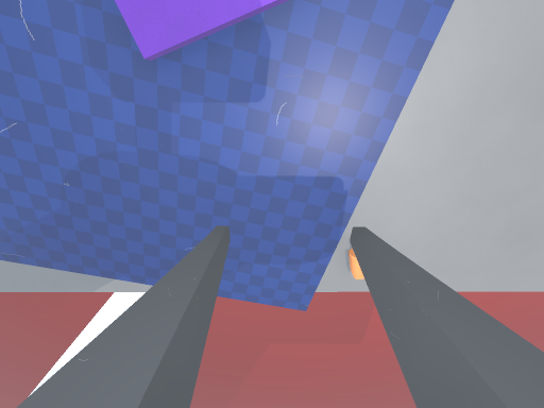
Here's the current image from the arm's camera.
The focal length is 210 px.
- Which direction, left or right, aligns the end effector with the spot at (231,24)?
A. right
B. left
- B
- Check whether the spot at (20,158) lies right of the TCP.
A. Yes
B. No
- B
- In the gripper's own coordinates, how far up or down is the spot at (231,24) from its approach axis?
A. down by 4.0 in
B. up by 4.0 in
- B
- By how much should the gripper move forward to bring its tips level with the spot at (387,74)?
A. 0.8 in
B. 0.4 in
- A
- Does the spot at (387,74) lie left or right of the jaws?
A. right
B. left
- A
